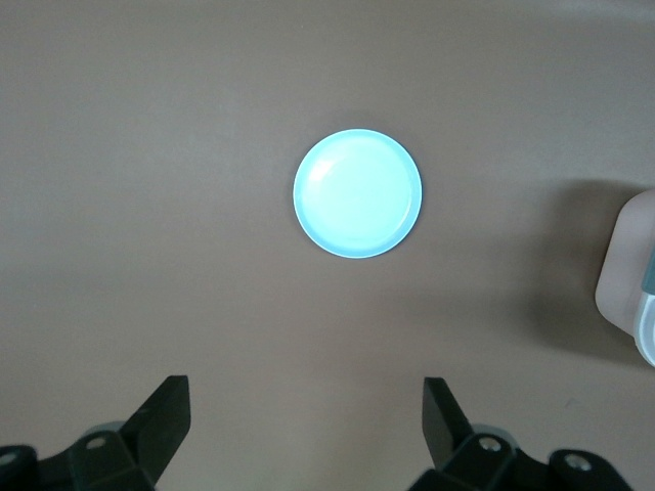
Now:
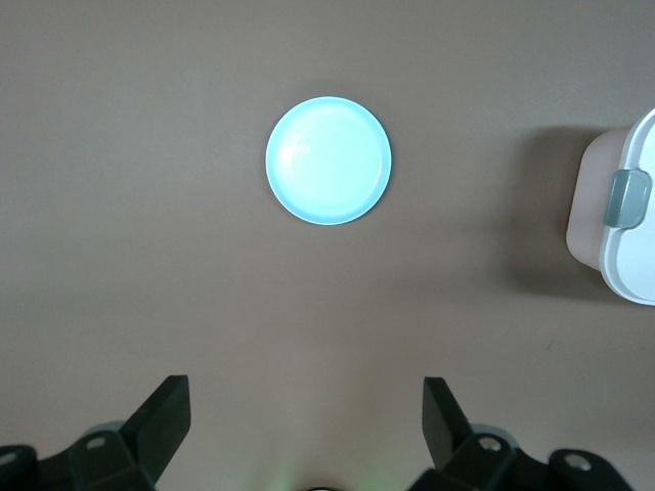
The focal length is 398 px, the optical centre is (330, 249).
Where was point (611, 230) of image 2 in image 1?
[649, 297]
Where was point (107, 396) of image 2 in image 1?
[109, 406]
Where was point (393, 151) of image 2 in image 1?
[424, 190]
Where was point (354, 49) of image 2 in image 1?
[394, 84]
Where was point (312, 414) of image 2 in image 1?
[314, 448]
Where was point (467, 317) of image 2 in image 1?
[483, 365]
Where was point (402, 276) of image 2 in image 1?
[421, 316]
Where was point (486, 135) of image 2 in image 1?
[520, 182]
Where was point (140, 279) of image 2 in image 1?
[155, 292]
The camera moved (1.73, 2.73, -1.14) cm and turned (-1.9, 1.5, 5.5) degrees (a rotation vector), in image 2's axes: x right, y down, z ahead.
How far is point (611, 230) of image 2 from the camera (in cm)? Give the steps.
In image 1: (649, 297)
Lens distortion: small
Corrected for the turn = (649, 297) rotated by (1.9, -1.5, -5.5) degrees = (634, 253)
Parallax in x = 634 − 611 = 23 px
Pixels from centre = 634 − 330 = 304 px
Depth = (focal length × move right − pixels from centre × move ahead) ÷ parallax = (398 × 1.73 − 304 × (-1.14)) ÷ 23 = (688.54 − (-346.56)) ÷ 23 = 1035.1 ÷ 23 = 45.0 cm
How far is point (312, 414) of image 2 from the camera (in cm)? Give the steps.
In image 1: (314, 448)
Lens distortion: small
Corrected for the turn = (314, 448) rotated by (1.9, -1.5, -5.5) degrees = (322, 433)
Parallax in y = 433 − 414 = 19 px
Pixels from centre = 433 − 249 = 184 px
Depth = (focal length × move down − pixels from centre × move ahead) ÷ parallax = (398 × 2.73 − 184 × (-1.14)) ÷ 19 = (1086.54 − (-209.76)) ÷ 19 = 1296.3 ÷ 19 = 68.2 cm
